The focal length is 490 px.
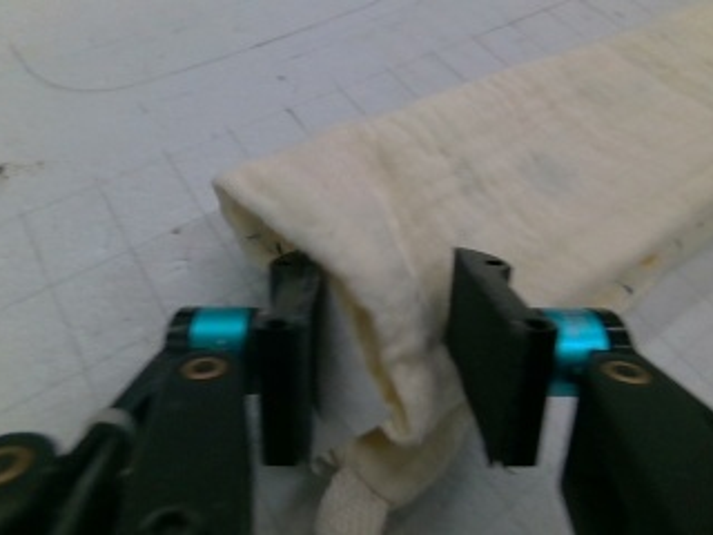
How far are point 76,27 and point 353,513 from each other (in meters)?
0.172

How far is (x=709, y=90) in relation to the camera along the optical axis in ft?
0.482

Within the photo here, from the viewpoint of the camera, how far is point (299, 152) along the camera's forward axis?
0.325ft

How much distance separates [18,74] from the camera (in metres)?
0.144

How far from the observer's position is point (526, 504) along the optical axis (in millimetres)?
98

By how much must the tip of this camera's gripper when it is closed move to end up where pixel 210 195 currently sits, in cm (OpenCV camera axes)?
(-4.5, -2.7, 1.5)

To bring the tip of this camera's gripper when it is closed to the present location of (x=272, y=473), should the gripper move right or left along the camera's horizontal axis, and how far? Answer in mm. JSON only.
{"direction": "left", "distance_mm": 21}

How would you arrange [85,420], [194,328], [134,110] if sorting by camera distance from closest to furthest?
1. [194,328]
2. [85,420]
3. [134,110]

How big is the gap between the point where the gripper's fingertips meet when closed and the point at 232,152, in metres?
0.062

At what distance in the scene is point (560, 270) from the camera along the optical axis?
0.310ft

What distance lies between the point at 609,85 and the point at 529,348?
0.113 m

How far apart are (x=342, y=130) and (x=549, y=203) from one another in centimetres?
5.4

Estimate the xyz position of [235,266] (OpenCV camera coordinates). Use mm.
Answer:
(-30, 0, 117)

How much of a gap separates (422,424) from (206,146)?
99mm

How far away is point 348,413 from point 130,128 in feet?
0.351

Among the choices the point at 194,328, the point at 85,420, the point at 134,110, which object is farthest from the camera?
the point at 134,110

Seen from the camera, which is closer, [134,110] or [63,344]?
[63,344]

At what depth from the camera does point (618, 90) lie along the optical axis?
0.144 meters

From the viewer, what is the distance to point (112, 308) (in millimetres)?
109

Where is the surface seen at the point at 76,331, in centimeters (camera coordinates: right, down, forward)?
(-6.3, 1.4, 10.6)

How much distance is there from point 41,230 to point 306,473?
0.090 metres

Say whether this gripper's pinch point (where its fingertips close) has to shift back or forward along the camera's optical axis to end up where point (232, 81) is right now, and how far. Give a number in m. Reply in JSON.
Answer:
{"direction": "forward", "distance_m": 0.039}

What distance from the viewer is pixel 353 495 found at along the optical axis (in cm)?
7.9

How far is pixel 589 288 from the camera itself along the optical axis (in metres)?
0.096

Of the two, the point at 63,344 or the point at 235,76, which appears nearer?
the point at 63,344

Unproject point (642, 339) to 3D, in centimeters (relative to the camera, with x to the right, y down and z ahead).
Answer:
(7.0, 1.8, 12.0)
